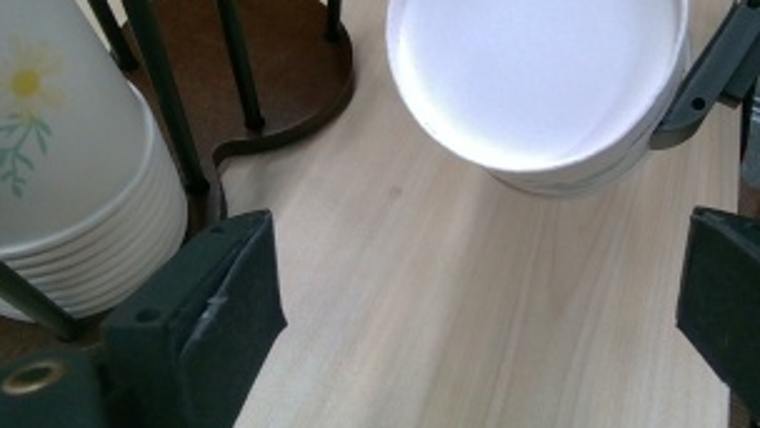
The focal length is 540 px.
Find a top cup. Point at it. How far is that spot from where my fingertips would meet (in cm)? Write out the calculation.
Where the fingertips would meet: at (474, 241), depth ≈ 11.4 cm
Top cup: at (538, 11), depth ≈ 9.6 cm
Forward = object depth - fingertip depth = 9.6 - 11.4 = -1.8 cm
Right of the fingertips ≈ 1.0 cm
Down from the fingertips ≈ -4.2 cm
Total distance = sqrt(forward^2 + right^2 + down^2) = sqrt((-1.8)^2 + 1.0^2 + (-4.2)^2) = 4.7 cm
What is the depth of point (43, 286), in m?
0.153
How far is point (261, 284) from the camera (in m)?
0.092
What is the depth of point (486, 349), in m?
0.202
